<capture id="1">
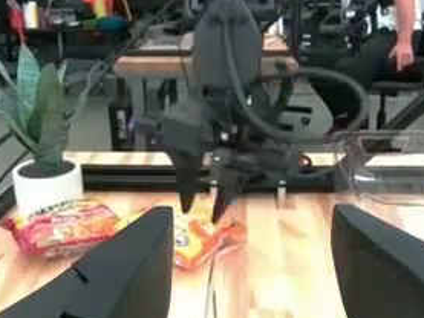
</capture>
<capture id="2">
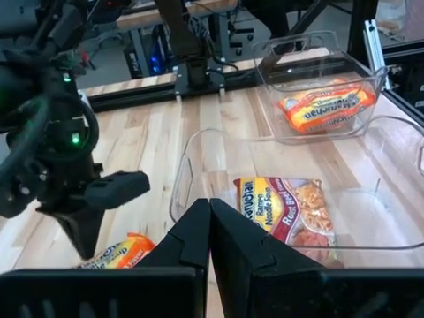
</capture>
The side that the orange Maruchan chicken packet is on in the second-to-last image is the left.
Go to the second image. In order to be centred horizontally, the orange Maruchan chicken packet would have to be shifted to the left.
